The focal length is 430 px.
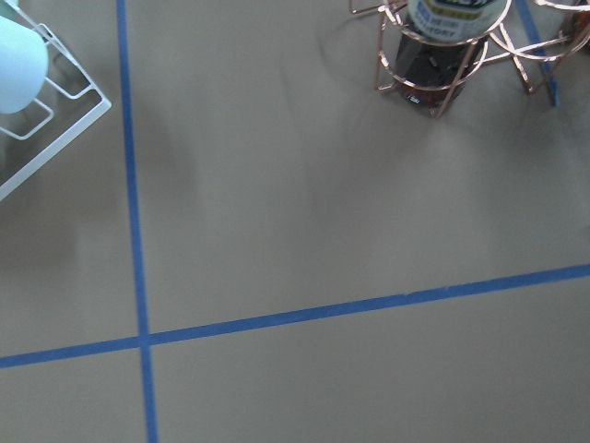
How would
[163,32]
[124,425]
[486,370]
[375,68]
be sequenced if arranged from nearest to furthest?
1. [486,370]
2. [124,425]
3. [375,68]
4. [163,32]

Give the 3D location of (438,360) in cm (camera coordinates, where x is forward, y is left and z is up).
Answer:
(34.7, -11.5, -11.0)

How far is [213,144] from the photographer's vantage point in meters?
0.41

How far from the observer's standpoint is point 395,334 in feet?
1.17

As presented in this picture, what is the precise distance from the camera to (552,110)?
1.237ft

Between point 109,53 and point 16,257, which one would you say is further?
point 109,53

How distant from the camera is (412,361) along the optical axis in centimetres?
34.9

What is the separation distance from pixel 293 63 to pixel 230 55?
66mm

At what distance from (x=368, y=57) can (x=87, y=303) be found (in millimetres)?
351

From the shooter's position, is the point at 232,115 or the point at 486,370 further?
the point at 232,115

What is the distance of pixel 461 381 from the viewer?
34.1 centimetres

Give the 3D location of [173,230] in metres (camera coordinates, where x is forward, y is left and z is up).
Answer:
(0.400, 0.113, -0.006)

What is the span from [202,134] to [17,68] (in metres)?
0.16

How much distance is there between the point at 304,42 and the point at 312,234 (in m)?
0.19

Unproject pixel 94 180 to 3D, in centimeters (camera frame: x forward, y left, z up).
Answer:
(42.2, 19.8, 4.3)

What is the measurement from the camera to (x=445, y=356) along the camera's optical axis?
1.136 ft

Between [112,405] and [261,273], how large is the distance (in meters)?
0.17

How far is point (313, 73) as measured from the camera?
416 mm

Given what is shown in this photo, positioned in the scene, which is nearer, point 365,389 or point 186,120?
point 365,389

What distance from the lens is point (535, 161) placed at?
0.37 meters

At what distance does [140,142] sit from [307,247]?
0.20m

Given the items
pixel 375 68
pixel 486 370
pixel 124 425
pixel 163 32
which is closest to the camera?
pixel 486 370

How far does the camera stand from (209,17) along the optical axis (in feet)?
1.46
